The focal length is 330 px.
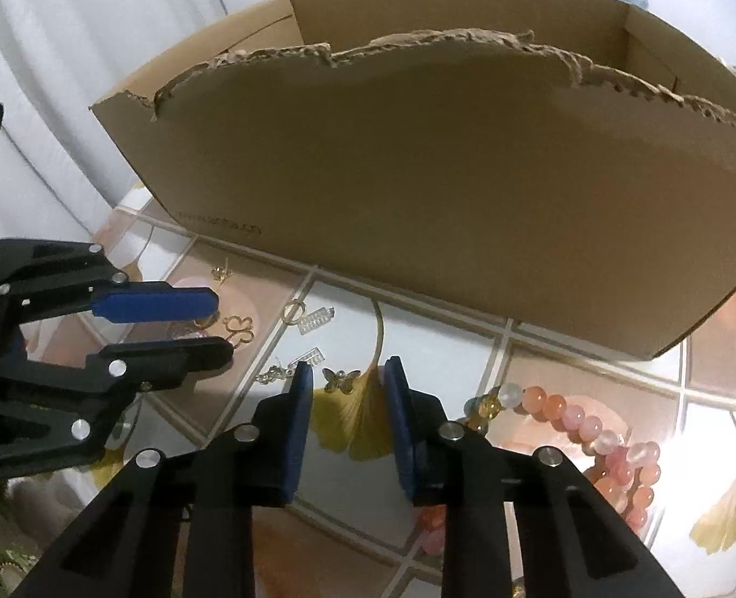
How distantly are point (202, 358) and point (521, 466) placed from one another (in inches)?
4.78

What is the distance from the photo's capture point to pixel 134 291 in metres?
0.119

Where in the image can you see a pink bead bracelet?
(598, 435)

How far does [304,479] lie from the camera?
0.115 m

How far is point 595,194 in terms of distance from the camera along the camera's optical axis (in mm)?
66

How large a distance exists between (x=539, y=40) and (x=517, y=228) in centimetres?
21.6

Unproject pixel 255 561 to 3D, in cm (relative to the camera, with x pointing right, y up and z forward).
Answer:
(-4.3, -10.7, 9.7)

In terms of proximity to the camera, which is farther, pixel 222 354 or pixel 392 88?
pixel 222 354

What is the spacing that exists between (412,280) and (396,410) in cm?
6.4

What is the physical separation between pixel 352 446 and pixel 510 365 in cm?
7.0

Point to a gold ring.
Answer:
[294, 311]

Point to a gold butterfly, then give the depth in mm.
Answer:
(340, 381), 135 mm

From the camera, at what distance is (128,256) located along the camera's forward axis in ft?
0.686

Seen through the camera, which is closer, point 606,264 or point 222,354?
point 606,264

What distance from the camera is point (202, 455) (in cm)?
6.6

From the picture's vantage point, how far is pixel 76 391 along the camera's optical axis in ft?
0.247

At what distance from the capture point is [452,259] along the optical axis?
0.117 m

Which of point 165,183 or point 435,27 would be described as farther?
point 435,27

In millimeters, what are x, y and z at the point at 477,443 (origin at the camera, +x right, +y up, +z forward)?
(28, -36, 74)

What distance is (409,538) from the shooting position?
9.7 centimetres
